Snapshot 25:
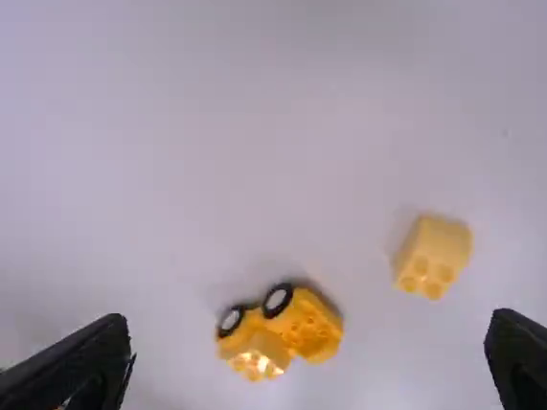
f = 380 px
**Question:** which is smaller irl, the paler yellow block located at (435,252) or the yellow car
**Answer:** the paler yellow block

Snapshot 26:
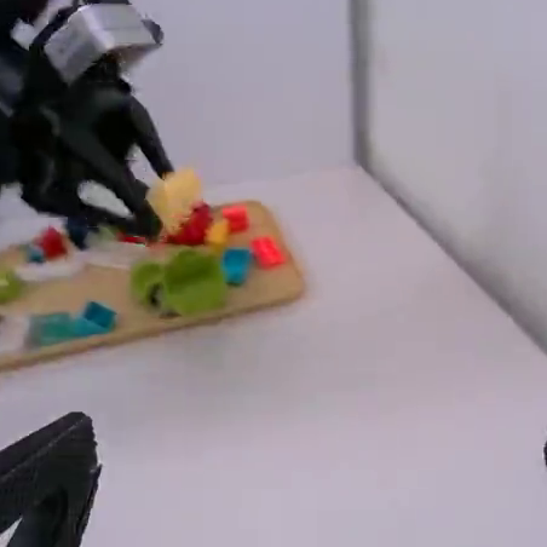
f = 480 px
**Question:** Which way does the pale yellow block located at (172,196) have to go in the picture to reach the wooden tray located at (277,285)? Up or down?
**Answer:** down

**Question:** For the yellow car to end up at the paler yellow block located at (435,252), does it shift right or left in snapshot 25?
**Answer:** right

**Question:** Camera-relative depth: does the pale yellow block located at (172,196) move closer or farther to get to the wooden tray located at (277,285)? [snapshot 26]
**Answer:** farther

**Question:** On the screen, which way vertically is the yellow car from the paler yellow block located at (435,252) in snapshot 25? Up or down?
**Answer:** down

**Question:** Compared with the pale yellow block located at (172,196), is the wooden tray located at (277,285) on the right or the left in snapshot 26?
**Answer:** right

